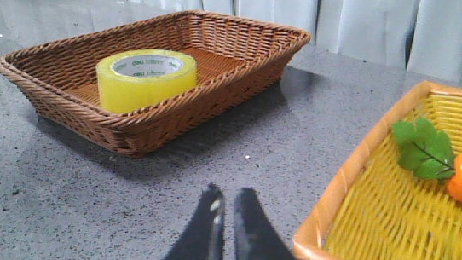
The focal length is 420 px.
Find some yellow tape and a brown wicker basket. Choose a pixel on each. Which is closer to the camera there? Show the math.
Yellow tape: at (136, 79), depth ≈ 42.8 cm
Brown wicker basket: at (242, 54), depth ≈ 63.4 cm
Comparison: 42.8 < 63.4
Closer to the camera: yellow tape
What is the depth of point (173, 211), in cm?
34.2
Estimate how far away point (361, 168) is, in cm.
29.2
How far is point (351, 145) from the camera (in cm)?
44.1
